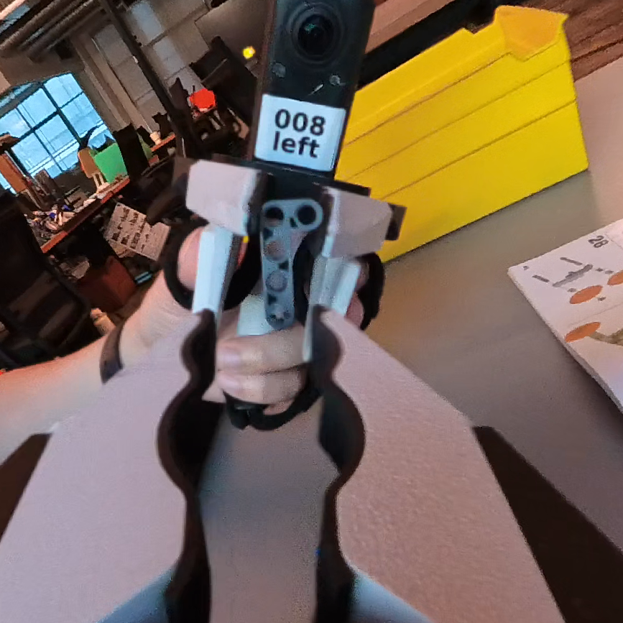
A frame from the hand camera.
For point (263, 483) and point (14, 561), which is farther from the camera?
point (263, 483)
Give me the depth of point (594, 358). Report lengths in centimeters. A rough figure will do. Digits only.
25
How much more distant from the viewpoint is point (543, 361) than point (20, 549) in centimeters? A rough figure will do. Digits only.
21
Let me know the depth of point (390, 584). Report lengths in centimeters. A rough figure will do. Digits only.
7
